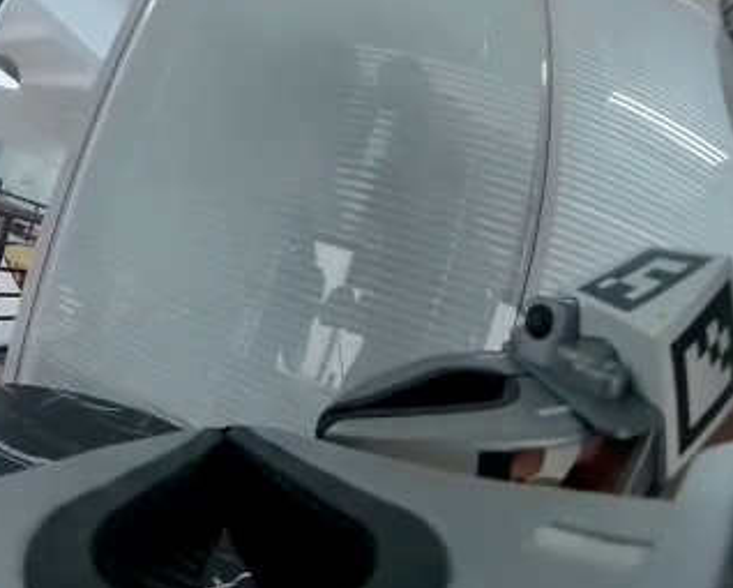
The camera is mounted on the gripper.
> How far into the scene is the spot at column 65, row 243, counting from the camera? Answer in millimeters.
638 millimetres
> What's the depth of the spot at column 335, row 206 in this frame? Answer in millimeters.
713 millimetres
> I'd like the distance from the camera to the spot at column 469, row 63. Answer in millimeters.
745 millimetres
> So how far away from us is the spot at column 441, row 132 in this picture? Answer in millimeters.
736 millimetres
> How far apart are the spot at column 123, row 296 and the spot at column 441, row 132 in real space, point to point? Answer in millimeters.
804 millimetres
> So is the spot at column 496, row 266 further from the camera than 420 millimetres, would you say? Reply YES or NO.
YES
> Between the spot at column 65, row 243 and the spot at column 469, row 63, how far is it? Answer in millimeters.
1080 millimetres
